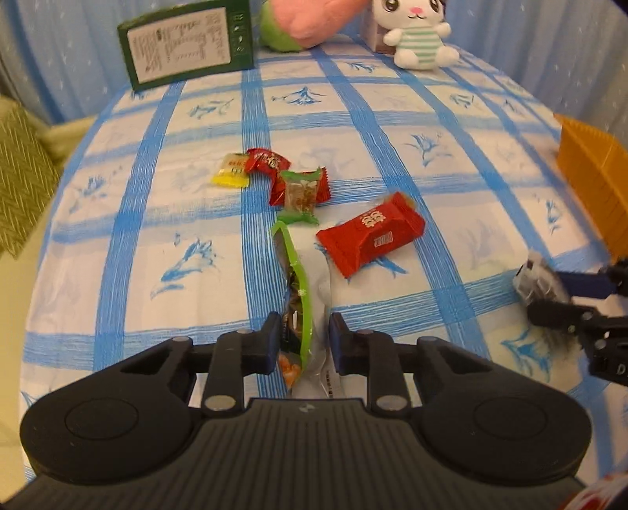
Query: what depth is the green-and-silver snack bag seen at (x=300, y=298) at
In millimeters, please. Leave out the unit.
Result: 142
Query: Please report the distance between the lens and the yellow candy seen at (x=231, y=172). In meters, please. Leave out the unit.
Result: 0.234
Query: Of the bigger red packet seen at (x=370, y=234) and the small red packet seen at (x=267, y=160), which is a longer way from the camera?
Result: small red packet
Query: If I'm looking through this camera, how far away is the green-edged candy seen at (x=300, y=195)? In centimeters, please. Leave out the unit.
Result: 20.1
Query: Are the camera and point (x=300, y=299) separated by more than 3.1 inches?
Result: yep
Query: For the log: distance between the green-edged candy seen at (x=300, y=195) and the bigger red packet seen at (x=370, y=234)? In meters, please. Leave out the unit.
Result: 0.056
